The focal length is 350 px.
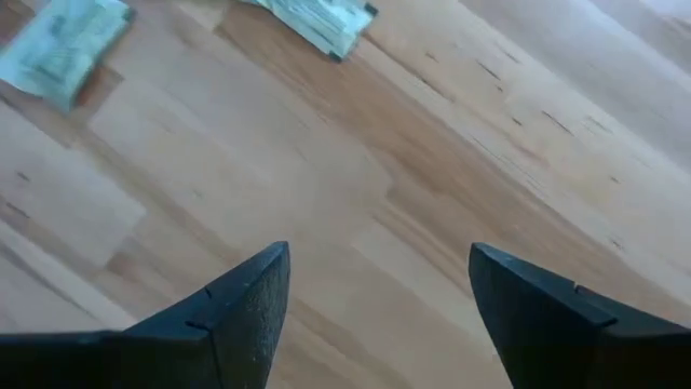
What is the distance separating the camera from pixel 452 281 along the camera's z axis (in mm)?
176

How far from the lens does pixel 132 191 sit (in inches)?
6.67

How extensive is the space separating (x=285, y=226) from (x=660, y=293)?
7.71 inches

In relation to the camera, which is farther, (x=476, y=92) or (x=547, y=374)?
(x=476, y=92)

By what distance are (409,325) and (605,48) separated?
7.04 inches

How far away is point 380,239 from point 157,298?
11.2cm

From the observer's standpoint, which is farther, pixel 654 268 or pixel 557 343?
pixel 654 268

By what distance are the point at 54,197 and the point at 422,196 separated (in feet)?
0.588

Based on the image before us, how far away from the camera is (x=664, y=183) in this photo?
7.25 inches

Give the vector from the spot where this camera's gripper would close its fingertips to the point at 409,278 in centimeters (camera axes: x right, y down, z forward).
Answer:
(1.8, 2.3, 6.6)

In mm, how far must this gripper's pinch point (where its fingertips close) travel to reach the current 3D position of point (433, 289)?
78

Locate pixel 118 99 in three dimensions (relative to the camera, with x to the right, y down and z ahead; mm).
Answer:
(-115, -47, 171)

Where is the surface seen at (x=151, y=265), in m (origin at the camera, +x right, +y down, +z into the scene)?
(-0.097, 0.034, 0.169)

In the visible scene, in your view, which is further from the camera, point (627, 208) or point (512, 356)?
point (627, 208)

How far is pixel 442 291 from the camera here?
0.576 feet

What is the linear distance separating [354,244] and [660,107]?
0.178 m

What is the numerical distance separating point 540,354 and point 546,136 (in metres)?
0.140

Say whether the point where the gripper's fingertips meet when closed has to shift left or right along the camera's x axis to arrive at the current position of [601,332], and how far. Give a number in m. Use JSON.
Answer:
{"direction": "right", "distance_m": 0.031}

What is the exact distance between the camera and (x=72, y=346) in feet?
0.116

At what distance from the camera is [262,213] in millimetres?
172

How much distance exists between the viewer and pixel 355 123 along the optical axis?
17.7 cm

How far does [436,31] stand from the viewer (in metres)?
0.182

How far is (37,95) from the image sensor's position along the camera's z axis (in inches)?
6.66

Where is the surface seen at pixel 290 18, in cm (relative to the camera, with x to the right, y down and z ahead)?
(-3.1, -8.8, 17.6)

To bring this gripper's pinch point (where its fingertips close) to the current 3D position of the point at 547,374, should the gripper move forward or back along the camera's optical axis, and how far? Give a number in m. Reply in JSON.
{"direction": "back", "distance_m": 0.037}
